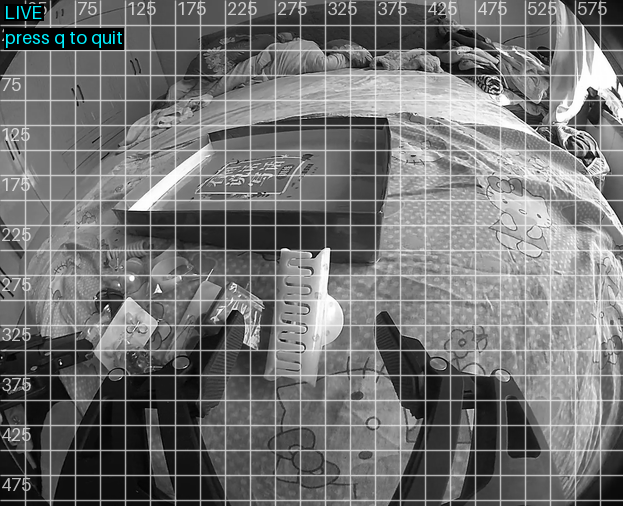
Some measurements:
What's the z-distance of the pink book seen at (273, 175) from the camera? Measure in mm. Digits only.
252
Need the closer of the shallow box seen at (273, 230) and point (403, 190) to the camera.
shallow box seen at (273, 230)
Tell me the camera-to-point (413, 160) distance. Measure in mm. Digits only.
245
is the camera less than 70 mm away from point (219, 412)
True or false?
False.
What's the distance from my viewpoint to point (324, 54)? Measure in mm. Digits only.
1077
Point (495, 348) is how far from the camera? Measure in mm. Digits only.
102
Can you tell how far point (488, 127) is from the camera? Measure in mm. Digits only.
292
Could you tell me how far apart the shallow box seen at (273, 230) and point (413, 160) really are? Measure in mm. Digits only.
196
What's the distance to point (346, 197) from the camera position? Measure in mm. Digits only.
205
